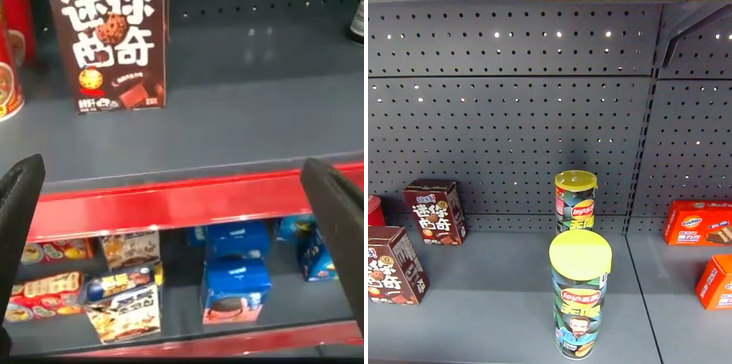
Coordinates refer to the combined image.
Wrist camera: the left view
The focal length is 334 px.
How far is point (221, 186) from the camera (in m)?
0.276
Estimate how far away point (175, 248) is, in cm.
68.6
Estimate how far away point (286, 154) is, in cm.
27.9
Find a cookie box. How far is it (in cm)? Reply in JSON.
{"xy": [111, 51], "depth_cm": 28.8}
